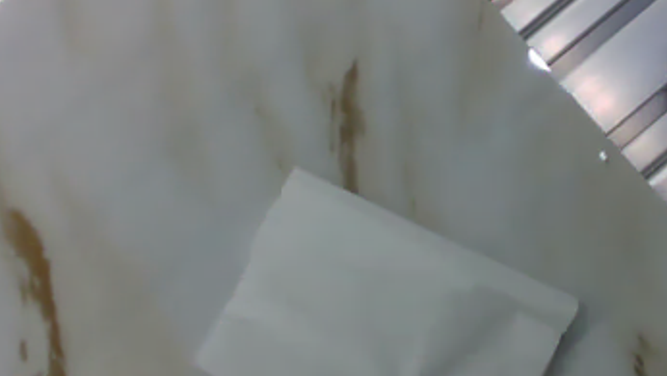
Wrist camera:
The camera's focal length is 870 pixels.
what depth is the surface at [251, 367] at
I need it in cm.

about 34.9 cm

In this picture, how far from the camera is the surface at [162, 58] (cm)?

about 36.1 cm

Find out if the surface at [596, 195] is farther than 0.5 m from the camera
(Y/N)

N

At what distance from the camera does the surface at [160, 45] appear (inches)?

about 14.2 in

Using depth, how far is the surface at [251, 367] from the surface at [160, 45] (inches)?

about 5.3 in

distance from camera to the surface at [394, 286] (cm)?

about 34.8 cm

